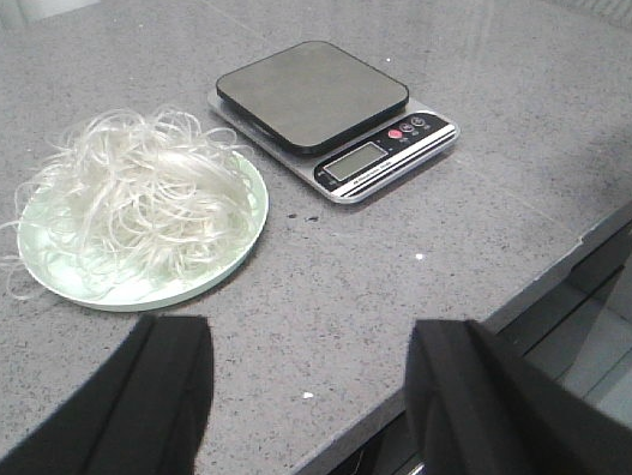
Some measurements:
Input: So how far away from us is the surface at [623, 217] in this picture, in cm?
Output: 48.7 centimetres
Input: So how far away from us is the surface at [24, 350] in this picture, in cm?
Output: 38.3 centimetres
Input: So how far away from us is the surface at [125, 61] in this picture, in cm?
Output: 64.6 centimetres
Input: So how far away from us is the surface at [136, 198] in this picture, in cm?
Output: 39.4 centimetres
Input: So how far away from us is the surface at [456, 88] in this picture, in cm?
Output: 59.9 centimetres
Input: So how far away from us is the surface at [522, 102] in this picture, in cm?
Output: 57.9 centimetres
